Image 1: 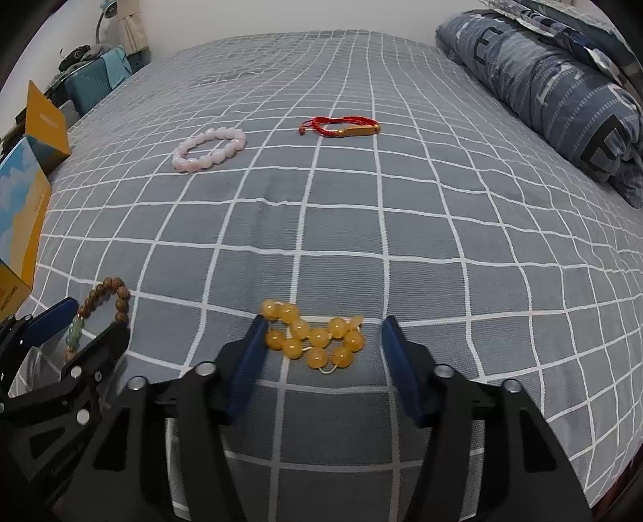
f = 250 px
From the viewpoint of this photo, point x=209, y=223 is 144 millimeters away.
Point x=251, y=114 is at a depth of 253 millimeters.
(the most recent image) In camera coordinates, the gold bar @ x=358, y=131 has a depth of 209 millimeters.
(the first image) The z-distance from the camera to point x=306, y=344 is 106 millimeters.
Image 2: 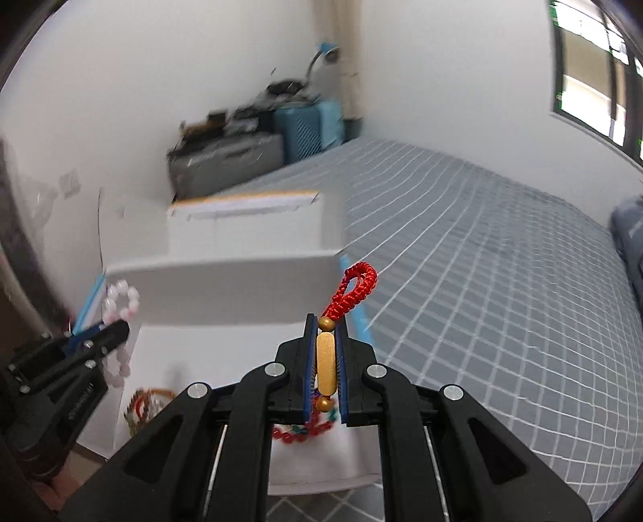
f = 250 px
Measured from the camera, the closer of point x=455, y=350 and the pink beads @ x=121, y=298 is the pink beads @ x=121, y=298.
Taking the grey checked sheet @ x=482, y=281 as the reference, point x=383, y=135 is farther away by 735 millimeters.
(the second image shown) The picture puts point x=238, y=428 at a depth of 47 millimeters.
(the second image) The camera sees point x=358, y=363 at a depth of 79 millimeters.
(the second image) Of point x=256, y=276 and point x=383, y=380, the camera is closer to point x=383, y=380.
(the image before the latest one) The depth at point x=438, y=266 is 132 millimeters.
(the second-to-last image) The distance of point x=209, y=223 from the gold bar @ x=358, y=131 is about 157 millimeters.
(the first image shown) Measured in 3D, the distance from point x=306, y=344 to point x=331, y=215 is 80 millimeters.
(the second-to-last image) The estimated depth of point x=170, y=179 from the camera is 170 millimeters.
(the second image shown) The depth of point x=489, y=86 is 702 millimeters.
